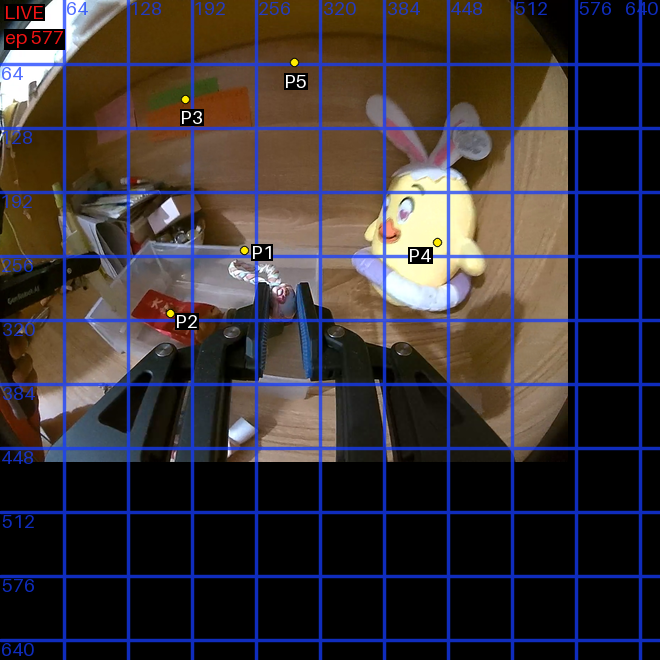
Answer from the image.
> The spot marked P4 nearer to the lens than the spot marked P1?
Yes
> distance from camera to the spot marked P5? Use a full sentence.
The spot marked P5 appears at a camera distance of 23.5 cm.
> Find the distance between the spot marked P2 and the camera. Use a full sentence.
In this image, the depth of the spot marked P2 is roughly 24.7 cm.
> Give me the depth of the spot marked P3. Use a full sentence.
The spot marked P3 is at a depth of 28.7 cm.
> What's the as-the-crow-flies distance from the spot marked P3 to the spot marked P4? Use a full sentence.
Taking depth into account, the spot marked P3 and the spot marked P4 are 40.6 cm apart.
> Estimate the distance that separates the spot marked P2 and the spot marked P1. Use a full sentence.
Measured point to point, the spot marked P2 and the spot marked P1 are 13.0 cm apart.
